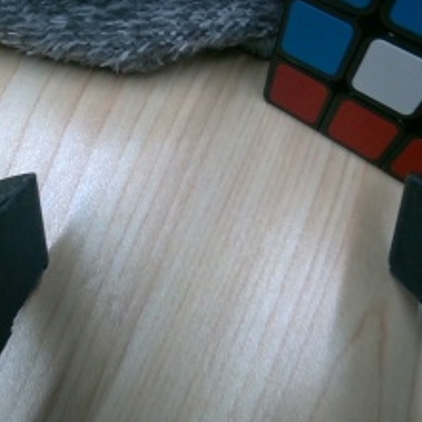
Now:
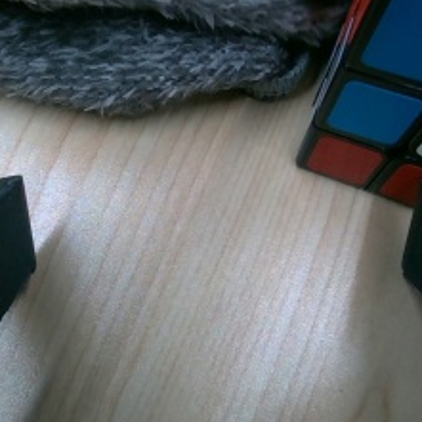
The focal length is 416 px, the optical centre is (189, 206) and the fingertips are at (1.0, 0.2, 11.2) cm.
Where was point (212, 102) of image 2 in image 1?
[220, 58]
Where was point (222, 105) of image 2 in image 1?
[229, 62]
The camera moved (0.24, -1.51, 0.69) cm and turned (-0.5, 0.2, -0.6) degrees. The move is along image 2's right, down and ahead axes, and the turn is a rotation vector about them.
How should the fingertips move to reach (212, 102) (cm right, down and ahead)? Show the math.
Match in image 1: (220, 58)
Lens distortion: small
Without the rotation = (220, 58) rotated by (0.5, -0.2, 0.6) degrees = (220, 54)
Disparity in y = 54 - 102 = -48 px
Pixels from centre = 54 - 206 = -152 px
Depth = (focal length * move down - pixels from centre * move ahead) / disparity = (416 * (-1.51) - (-152) * 0.69) / (-48) = (-628.16 - (-104.88)) / (-48) = -523.28 / (-48) = 10.9 cm
Right of the camera = (x - centre x) * depth / focal length = (212 - 189) * 10.9 / 416 = 0.6 cm
Down from the camera = (y - centre y) * depth / focal length = (102 - 206) * 10.9 / 416 = -2.7 cm
Offset = (right, down, depth) - fingertips = (0.6, -2.7, 10.9) - (1.0, 0.2, 11.2) = (-0.4, -2.9, -0.3) cm
Between the fingers? no
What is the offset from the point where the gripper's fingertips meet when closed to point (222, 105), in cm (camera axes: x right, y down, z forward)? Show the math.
Match in image 1: (229, 62)
Lens distortion: small
Without the rotation = (229, 62) rotated by (0.5, -0.2, 0.6) degrees = (229, 58)
Disparity in y = 58 - 105 = -47 px
Pixels from centre = 58 - 206 = -148 px
Depth = (focal length * move down - pixels from centre * move ahead) / disparity = (416 * (-1.51) - (-148) * 0.69) / (-47) = (-628.16 - (-102.12)) / (-47) = -526.04 / (-47) = 11.2 cm
Right of the camera = (x - centre x) * depth / focal length = (222 - 189) * 11.2 / 416 = 0.9 cm
Down from the camera = (y - centre y) * depth / focal length = (105 - 206) * 11.2 / 416 = -2.7 cm
Offset = (right, down, depth) - fingertips = (0.9, -2.7, 11.2) - (1.0, 0.2, 11.2) = (-0.1, -2.9, 0.0) cm
Between the fingers? no
